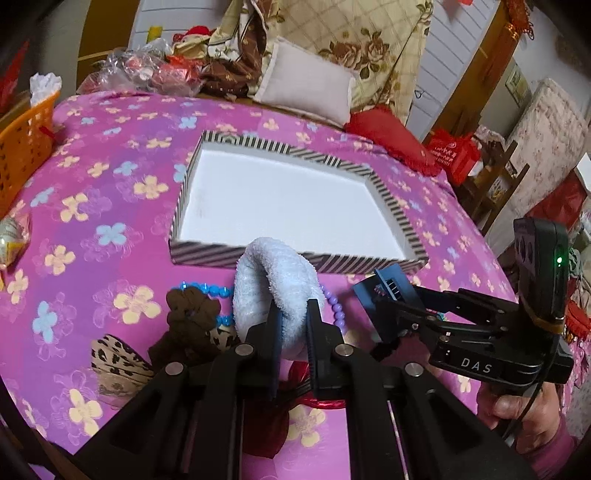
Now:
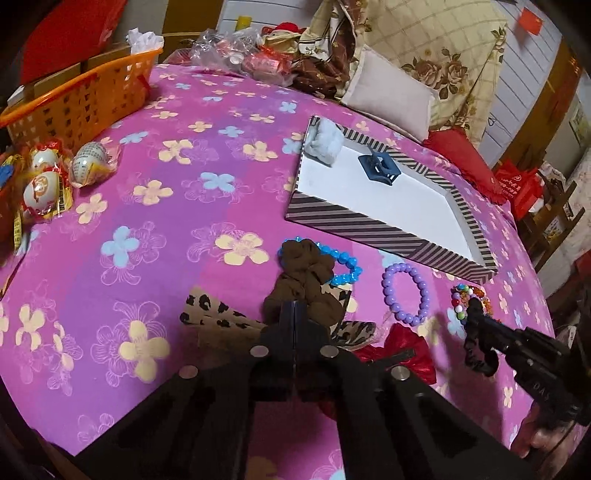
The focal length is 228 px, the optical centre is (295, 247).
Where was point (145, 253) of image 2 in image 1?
[63, 325]
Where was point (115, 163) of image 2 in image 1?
[27, 234]
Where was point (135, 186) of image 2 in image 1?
[46, 256]
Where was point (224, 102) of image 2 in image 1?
[123, 132]
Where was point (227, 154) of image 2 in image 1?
[119, 199]
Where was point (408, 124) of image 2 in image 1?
[327, 110]
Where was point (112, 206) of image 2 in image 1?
[32, 282]
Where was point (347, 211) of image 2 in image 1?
[226, 247]
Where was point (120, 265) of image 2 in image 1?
[48, 341]
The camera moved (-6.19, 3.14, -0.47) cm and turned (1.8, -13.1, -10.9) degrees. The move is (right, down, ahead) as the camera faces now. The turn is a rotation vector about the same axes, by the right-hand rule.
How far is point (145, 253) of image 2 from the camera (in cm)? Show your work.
Same point in image 1: (63, 325)
Lens distortion: too large to triangulate
Estimated depth ~ 15.7 cm
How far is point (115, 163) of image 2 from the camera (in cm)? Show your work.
Same point in image 1: (27, 234)
Lens distortion: too large to triangulate
Estimated depth ~ 18.8 cm
